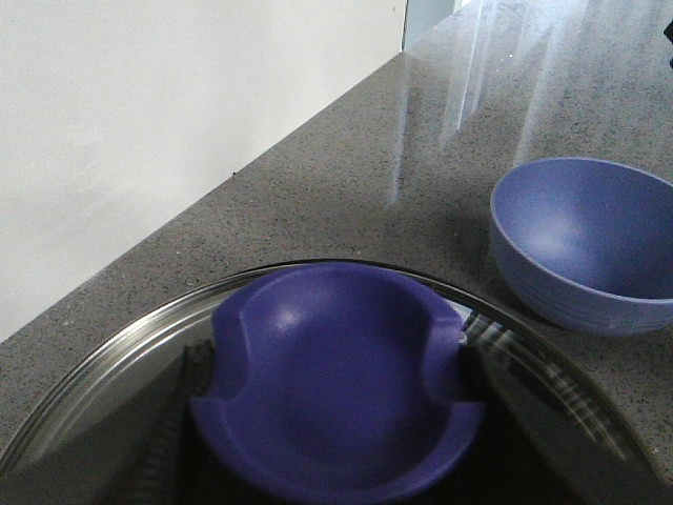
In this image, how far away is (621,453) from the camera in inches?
2.91

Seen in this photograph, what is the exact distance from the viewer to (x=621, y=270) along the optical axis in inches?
15.38

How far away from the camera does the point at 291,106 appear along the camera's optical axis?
543mm

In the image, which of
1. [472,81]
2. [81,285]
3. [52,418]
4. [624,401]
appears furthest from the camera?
[472,81]

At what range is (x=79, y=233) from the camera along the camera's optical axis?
369 mm

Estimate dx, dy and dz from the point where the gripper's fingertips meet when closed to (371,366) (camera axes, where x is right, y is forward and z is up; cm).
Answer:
(0.8, 0.4, 0.2)

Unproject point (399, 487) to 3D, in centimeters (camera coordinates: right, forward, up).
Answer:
(1.1, 9.0, -4.4)

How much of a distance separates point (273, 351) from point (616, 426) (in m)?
0.11

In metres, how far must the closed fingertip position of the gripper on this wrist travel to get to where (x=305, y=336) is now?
0.01

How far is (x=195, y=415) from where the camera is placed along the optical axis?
100 millimetres

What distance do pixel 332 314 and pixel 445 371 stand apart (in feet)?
0.10

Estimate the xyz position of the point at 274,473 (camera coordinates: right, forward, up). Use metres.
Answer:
(-0.011, 0.093, -0.043)

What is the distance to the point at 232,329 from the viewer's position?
0.12m

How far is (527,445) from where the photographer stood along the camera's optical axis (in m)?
0.09

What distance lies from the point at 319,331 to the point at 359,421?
0.99 inches

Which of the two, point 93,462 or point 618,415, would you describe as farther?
point 618,415

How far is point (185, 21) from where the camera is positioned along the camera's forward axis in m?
0.38

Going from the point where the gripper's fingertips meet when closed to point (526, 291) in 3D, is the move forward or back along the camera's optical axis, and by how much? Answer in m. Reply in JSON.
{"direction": "forward", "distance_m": 0.228}

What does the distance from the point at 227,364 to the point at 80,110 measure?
0.28m

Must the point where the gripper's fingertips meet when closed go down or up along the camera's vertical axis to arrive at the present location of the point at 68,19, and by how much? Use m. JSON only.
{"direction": "up", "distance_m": 0.157}

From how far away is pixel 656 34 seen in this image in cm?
78.6

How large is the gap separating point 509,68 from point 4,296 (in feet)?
2.02

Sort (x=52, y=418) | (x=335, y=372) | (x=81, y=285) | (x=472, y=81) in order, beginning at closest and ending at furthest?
(x=335, y=372) → (x=52, y=418) → (x=81, y=285) → (x=472, y=81)

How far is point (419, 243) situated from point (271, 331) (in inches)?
12.42

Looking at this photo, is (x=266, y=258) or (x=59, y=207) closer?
(x=59, y=207)

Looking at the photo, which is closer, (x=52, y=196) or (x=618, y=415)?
(x=618, y=415)

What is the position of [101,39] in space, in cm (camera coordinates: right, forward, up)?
(-14.8, 32.9, 12.1)
